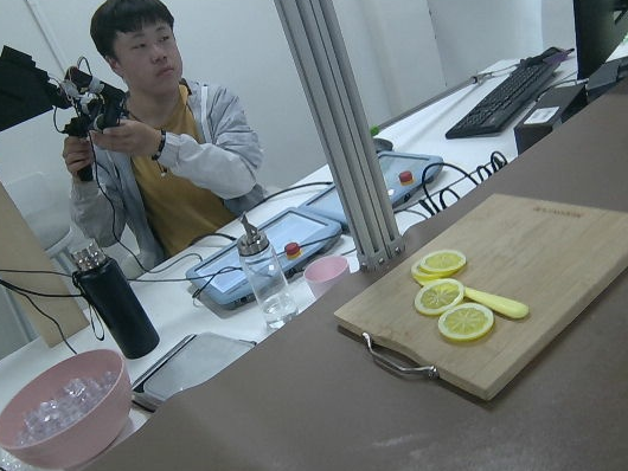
Guess how far the point at <596, 468> is from the lens. [m] Roughly is fine. 0.42
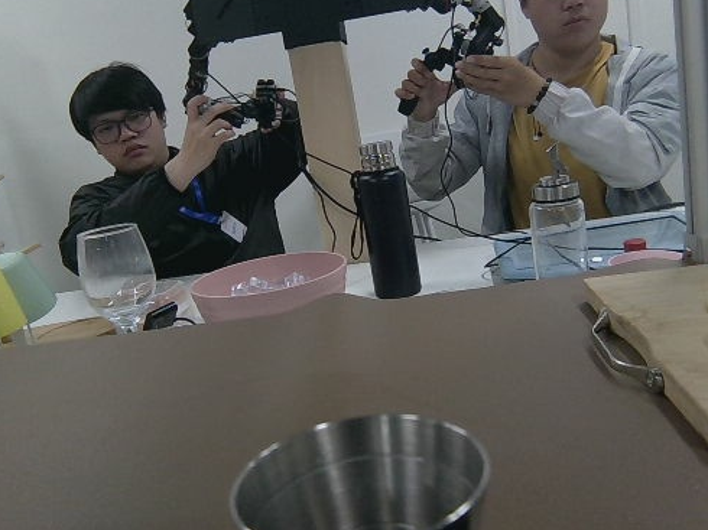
Guess how far the point at <301, 517> is from the lens. [m] Roughly is fine. 0.14
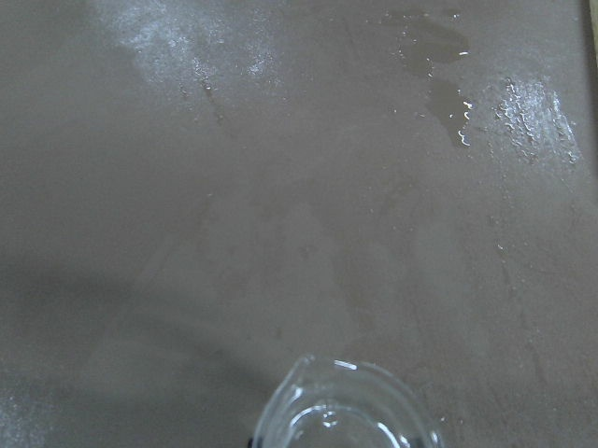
Guess how far the point at <291, 307> is from the lens. [m] Roughly is fine. 0.24
